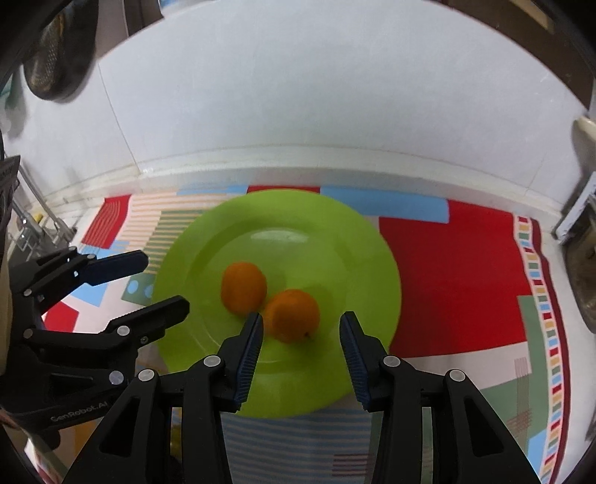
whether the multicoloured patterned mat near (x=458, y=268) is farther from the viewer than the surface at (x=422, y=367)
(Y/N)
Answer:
Y
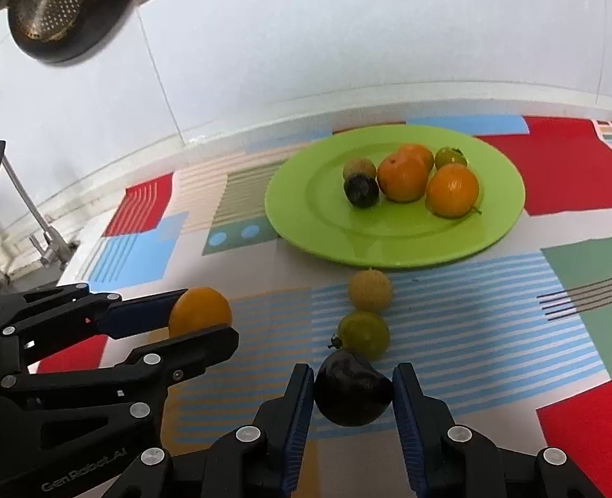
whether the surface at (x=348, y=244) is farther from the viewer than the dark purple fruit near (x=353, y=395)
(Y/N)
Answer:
Y
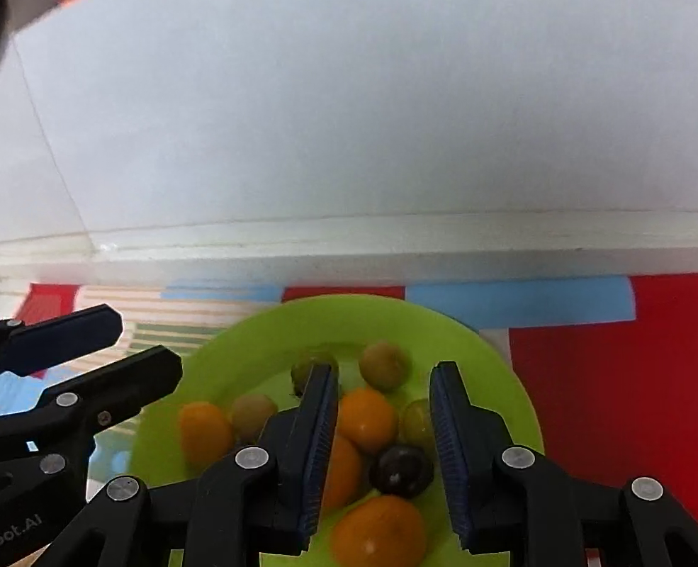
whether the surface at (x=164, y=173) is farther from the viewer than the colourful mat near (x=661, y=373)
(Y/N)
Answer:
Y
